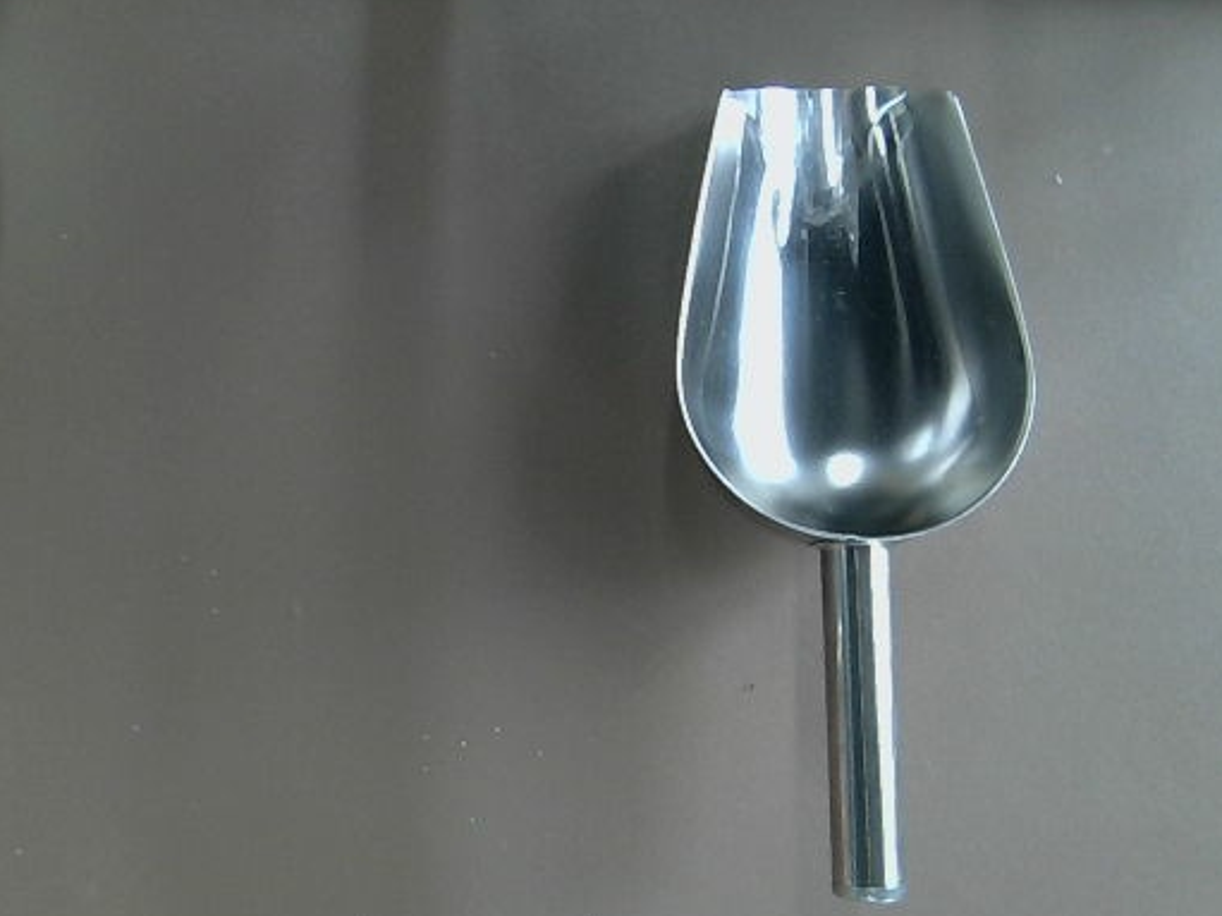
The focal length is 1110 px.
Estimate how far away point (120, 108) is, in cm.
34.7
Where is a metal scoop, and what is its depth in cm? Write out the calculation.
Position in the image: (854, 336)
Edge pixels: (856, 87), (856, 898)
Span in the image = 898 − 87 = 811 px
Physical span ≈ 23.2 cm
Distance from the camera = focal length × physical span ÷ span in the image = 1110 × 23.2 ÷ 811 = 31.8 cm
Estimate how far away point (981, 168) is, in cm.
34.2
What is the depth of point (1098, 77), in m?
0.34
